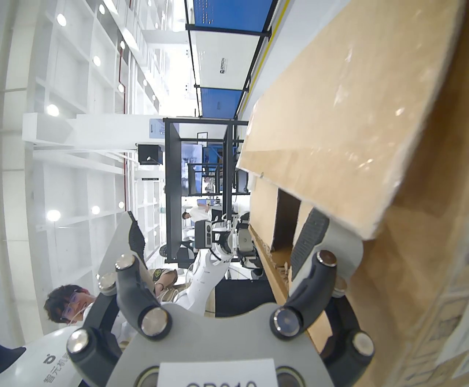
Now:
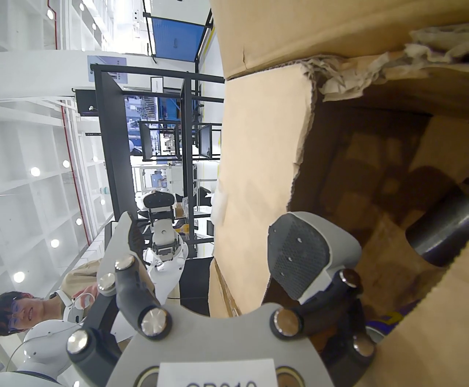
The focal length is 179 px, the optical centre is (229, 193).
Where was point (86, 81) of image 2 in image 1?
[147, 138]
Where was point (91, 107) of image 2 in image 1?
[148, 158]
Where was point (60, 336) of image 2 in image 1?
hidden
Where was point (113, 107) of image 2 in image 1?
[173, 150]
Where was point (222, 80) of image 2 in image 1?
hidden
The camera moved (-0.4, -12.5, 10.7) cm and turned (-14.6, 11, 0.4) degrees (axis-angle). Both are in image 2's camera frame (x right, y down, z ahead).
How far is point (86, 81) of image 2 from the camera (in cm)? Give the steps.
Match in image 1: (147, 138)
Lens distortion: too large to triangulate
Depth ≈ 295.0 cm
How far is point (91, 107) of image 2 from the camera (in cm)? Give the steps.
Match in image 1: (148, 158)
Lens distortion: too large to triangulate
Depth ≈ 298.2 cm
